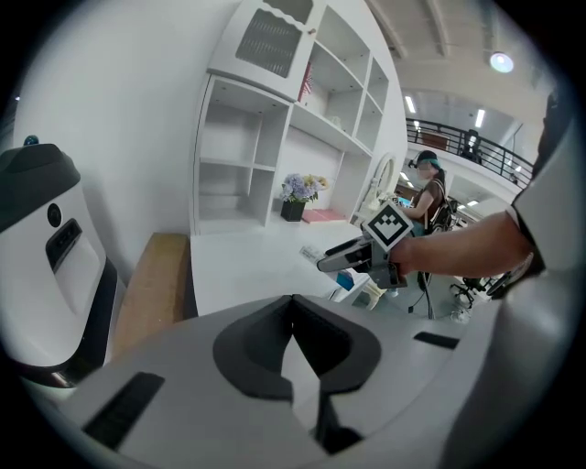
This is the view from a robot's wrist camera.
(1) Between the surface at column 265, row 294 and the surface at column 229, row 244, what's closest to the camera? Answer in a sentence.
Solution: Measured from the camera, the closer of the surface at column 265, row 294 and the surface at column 229, row 244 is the surface at column 265, row 294.
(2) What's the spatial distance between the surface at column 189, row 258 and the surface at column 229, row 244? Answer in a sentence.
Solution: Taking depth into account, the surface at column 189, row 258 and the surface at column 229, row 244 are 23.6 centimeters apart.
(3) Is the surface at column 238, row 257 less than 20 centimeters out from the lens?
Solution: no
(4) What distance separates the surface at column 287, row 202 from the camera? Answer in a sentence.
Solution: The surface at column 287, row 202 is at a depth of 74.0 centimeters.
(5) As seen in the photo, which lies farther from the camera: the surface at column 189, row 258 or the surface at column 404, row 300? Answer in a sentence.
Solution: In terms of distance to the camera, between the surface at column 189, row 258 and the surface at column 404, row 300 the larger belongs to the surface at column 404, row 300.
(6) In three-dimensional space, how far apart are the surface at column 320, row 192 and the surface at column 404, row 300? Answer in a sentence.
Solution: Measured in 3D, the distance from the surface at column 320, row 192 to the surface at column 404, row 300 is 199.9 centimeters.
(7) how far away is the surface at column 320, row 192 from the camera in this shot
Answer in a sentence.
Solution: The surface at column 320, row 192 is at a depth of 102.0 centimeters.
